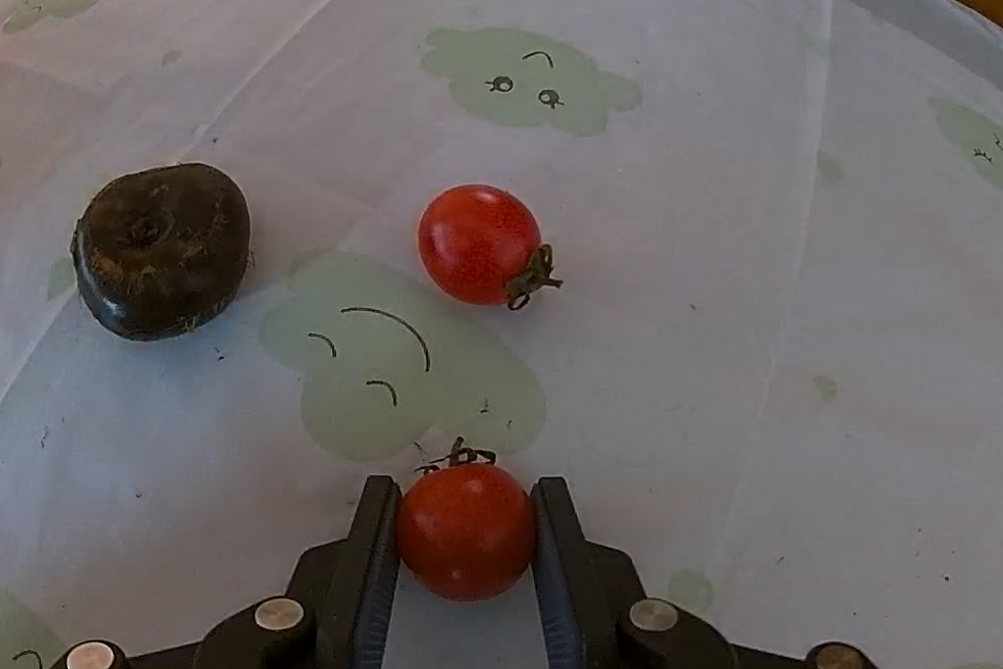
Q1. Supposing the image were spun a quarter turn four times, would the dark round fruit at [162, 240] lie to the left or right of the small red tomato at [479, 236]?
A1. left

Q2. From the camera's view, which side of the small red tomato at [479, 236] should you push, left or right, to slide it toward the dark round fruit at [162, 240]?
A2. right

